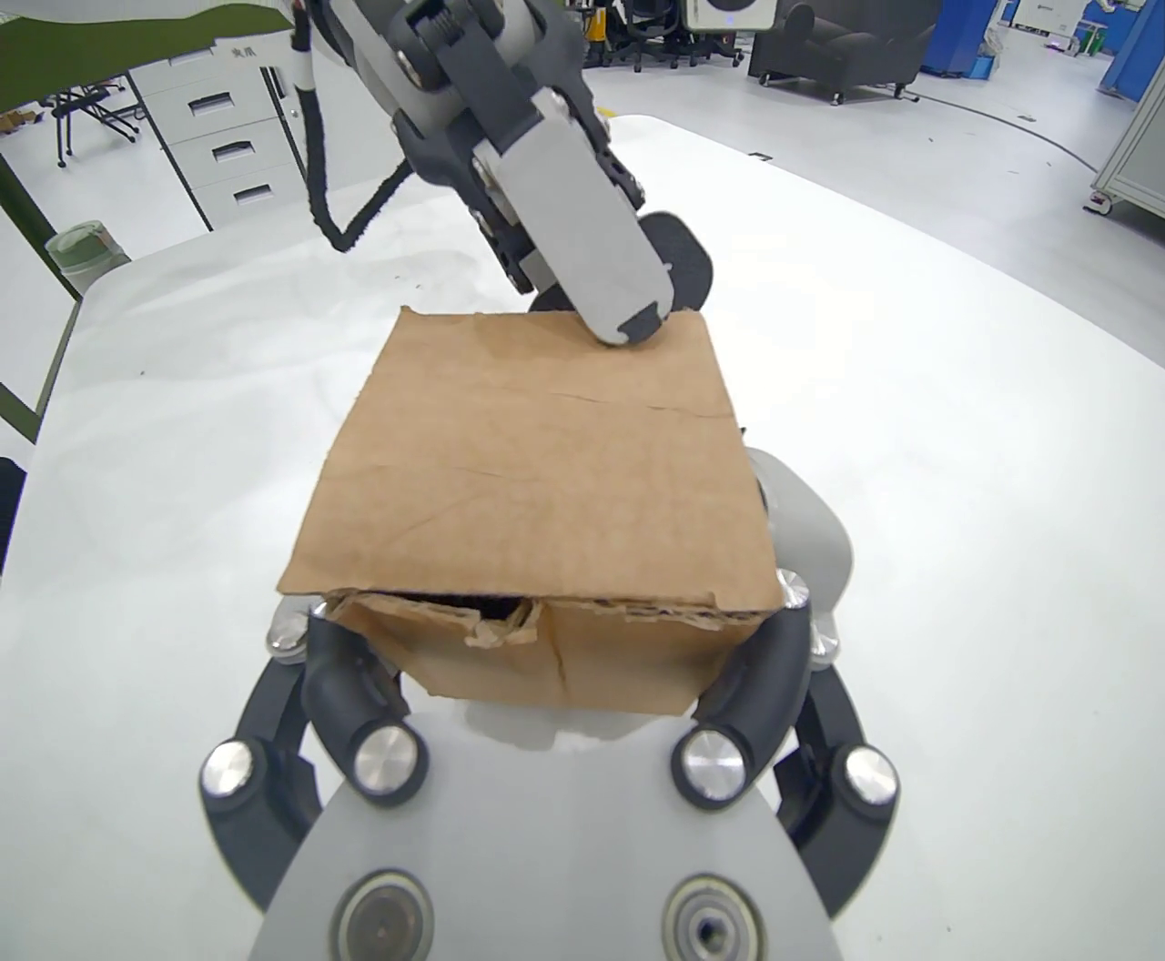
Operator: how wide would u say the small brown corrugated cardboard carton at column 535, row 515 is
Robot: 3.2 inches.
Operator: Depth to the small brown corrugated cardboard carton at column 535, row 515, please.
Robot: 3.1 inches.
